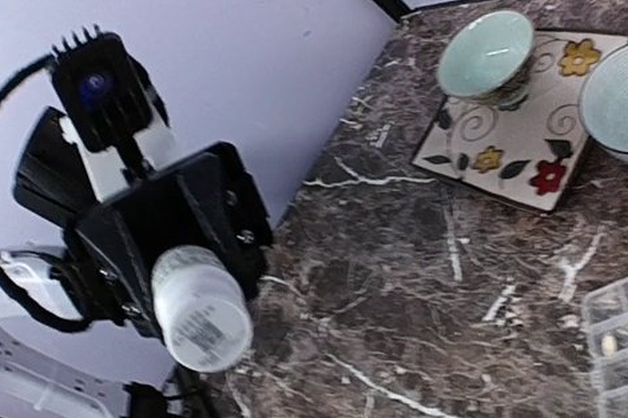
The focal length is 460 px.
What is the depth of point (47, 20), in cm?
55.7
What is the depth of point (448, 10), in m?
0.646
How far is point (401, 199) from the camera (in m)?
0.543
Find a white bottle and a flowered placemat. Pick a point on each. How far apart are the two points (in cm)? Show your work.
White bottle: at (198, 302), depth ~ 12.3 cm
Flowered placemat: at (519, 152), depth ~ 40.7 cm
Offset across the image ~ 25.9 cm
Depth offset = 40.7 - 12.3 = 28.4 cm
Distance = sqrt(offset across the image**2 + depth offset**2) = sqrt(25.9**2 + 28.4**2) = 38.4 cm
